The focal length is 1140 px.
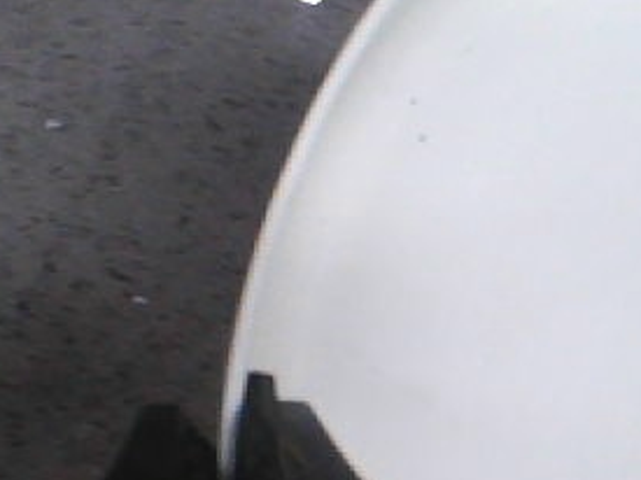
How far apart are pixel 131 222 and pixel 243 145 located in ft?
0.127

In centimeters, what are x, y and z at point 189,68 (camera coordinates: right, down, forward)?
(-3.5, -4.6, 30.3)

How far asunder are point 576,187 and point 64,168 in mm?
149

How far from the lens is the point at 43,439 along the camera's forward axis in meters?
0.254

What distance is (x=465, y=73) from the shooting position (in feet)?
0.543

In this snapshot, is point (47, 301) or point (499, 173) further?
point (47, 301)

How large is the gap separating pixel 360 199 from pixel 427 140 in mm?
13

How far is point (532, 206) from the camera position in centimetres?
16.8

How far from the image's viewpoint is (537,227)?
0.552ft

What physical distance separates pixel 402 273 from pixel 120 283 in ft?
0.420

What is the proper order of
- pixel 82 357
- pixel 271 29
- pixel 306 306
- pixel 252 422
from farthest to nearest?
pixel 271 29, pixel 82 357, pixel 306 306, pixel 252 422

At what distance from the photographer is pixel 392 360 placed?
0.160 metres

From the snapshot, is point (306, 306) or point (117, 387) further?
point (117, 387)

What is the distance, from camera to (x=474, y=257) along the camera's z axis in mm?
165

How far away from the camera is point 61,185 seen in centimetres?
27.8

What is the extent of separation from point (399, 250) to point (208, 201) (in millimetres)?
136

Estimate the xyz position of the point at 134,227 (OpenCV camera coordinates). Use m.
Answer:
(-0.046, -0.003, 0.281)

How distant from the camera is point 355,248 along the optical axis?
15.8 cm

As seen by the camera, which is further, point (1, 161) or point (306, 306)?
point (1, 161)

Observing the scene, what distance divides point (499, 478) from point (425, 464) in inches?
0.45

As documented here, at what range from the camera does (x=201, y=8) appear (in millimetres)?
311

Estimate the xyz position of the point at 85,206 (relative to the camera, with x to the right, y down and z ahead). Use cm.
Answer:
(-5.8, -0.8, 27.8)

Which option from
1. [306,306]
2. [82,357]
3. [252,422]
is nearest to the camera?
[252,422]
